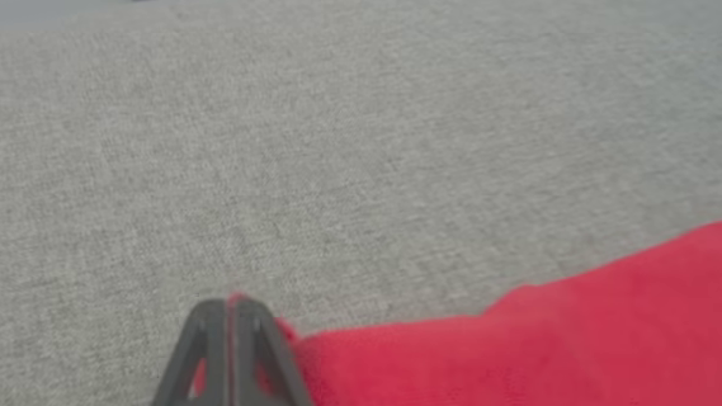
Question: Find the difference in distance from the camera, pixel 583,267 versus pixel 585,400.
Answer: 29 mm

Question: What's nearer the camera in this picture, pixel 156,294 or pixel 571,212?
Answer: pixel 156,294

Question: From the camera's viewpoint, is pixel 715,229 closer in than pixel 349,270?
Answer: no

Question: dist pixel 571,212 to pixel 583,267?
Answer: 19 mm

